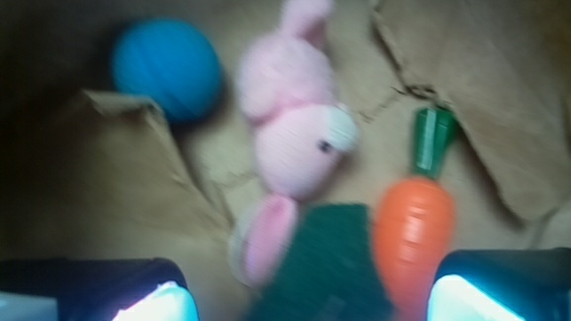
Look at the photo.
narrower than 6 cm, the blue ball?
yes

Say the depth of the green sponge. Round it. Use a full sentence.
The depth of the green sponge is 9 cm.

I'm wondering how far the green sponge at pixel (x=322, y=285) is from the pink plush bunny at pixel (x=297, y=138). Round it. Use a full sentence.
Measured in 3D, the distance from the pink plush bunny to the green sponge is 5 cm.

